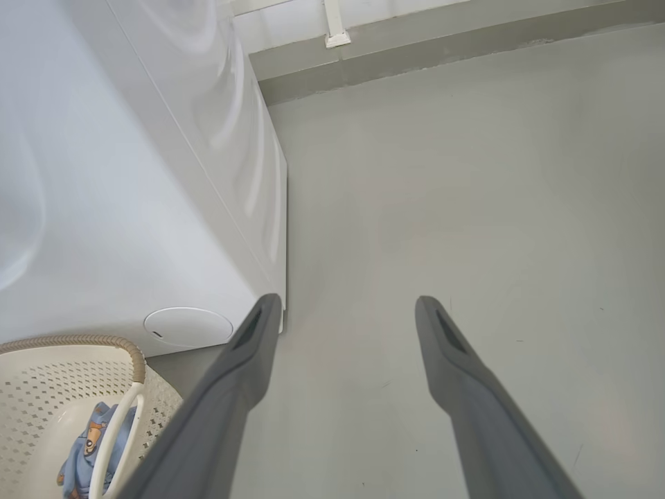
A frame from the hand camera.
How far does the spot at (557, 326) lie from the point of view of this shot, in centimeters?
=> It's roughly 40.3 cm from the lens.
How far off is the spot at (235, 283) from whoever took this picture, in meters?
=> I'd say 0.370 m.
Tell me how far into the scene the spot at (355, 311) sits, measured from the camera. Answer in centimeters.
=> 47.8 cm or so.
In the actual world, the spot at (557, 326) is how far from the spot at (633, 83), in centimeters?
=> I get 62.2 cm.
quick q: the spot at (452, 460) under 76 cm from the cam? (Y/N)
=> Y
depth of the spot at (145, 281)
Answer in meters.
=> 0.358 m, roughly.
